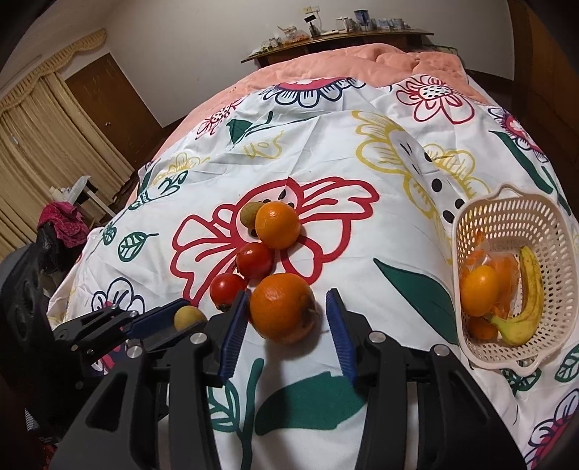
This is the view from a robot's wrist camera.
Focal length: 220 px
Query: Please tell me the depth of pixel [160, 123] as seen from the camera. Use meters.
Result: I'd say 3.253 meters.
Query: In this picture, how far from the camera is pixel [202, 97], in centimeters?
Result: Close to 274.3 centimeters.
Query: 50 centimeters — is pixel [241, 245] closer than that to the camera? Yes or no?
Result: yes
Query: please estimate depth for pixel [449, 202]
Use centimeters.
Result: The depth is 23.9 centimeters.
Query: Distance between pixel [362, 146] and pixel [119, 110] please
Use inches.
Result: approx 159.0 inches
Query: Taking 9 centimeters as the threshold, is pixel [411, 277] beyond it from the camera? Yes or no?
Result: yes
